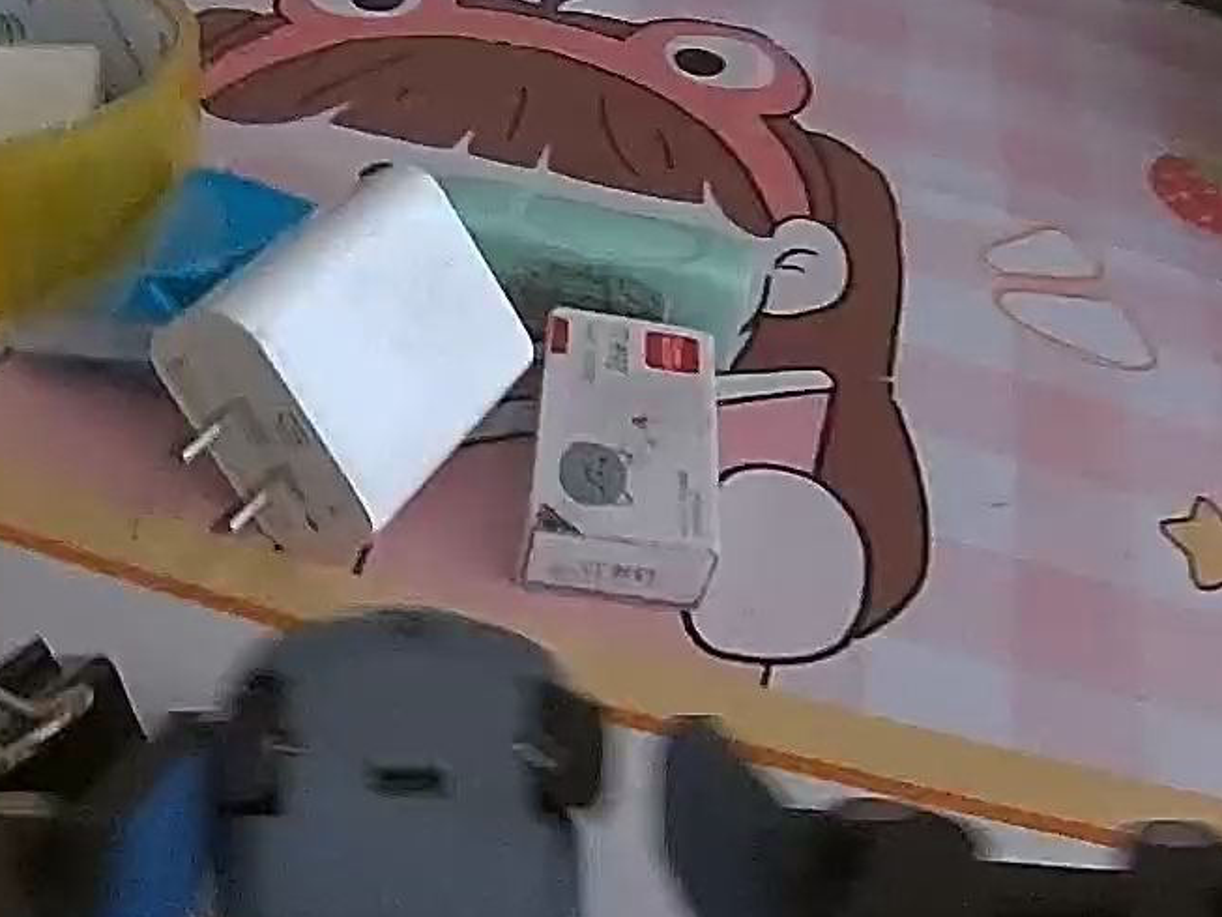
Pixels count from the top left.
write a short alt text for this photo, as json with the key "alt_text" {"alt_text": "a few small items and a yellow container on a pink checked surface with a cartoon girl printed on it, seen from above a gripper"}
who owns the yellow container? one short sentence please i can't tell who owns it from the photo.
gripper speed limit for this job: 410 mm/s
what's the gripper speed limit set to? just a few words 410 mm/s
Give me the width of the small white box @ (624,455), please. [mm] 30
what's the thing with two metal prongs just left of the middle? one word charger
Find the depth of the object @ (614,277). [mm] 254
